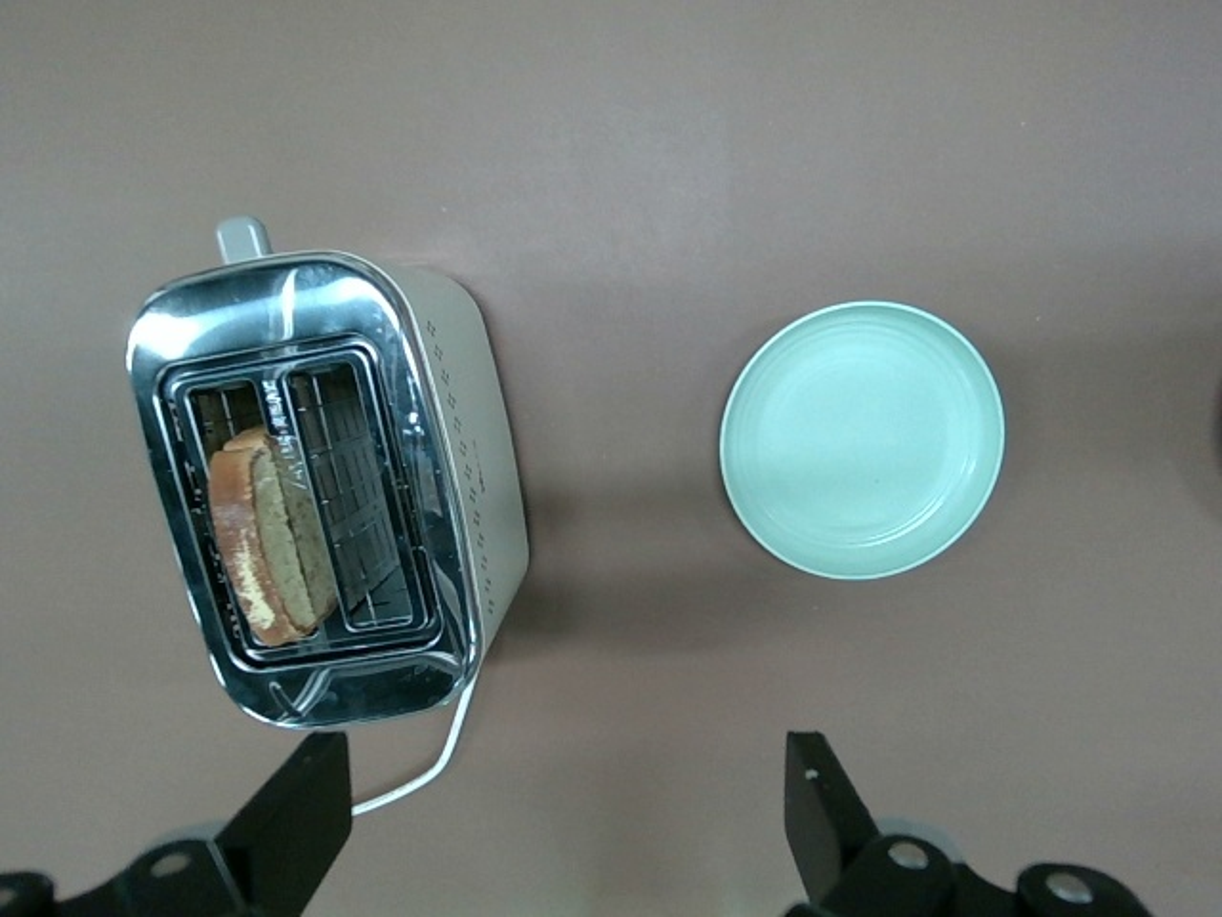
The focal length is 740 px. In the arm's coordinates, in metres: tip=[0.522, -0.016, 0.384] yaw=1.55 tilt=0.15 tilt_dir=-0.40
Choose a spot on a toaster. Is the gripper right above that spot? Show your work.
Toaster: at (337, 352)
Going straight down, the gripper lands at: (631, 433)
Gap right in the picture ≈ -0.136 m
Gap up in the picture ≈ 0.074 m
Picture right, in the arm's axes = (cos(yaw), sin(yaw)) = (cos(1.55), sin(1.55)) = (0.021, 1.000)
Picture up, in the arm's axes = (-sin(yaw), cos(yaw)) = (-1.000, 0.021)
Move = gap right × picture right + gap up × picture up = -0.136 × (0.021, 1.000) + 0.074 × (-1.000, 0.021) = (-0.077, -0.134) m
Target = tip + move = (0.522, -0.016) + (-0.077, -0.134) = (0.445, -0.150) m
Distance to move = √((-0.077)² + (-0.134)²) = 0.155 m
Lined up (within 0.02 m)? 0.155 ≥ 0.02, so no
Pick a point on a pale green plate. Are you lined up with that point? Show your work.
Pale green plate: at (863, 425)
Going straight down, the gripper lands at: (631, 433)
Gap right in the picture ≈ 0.168 m
Gap up in the picture ≈ 0.005 m
Picture right, in the arm's axes = (cos(yaw), sin(yaw)) = (cos(1.55), sin(1.55)) = (0.021, 1.000)
Picture up, in the arm's axes = (-sin(yaw), cos(yaw)) = (-1.000, 0.021)
Move = gap right × picture right + gap up × picture up = 0.168 × (0.021, 1.000) + 0.005 × (-1.000, 0.021) = (-0.001, 0.168) m
Target = tip + move = (0.522, -0.016) + (-0.001, 0.168) = (0.521, 0.152) m
Distance to move = √((-0.001)² + 0.168²) = 0.168 m
Lined up (within 0.02 m)? 0.168 ≥ 0.02, so no
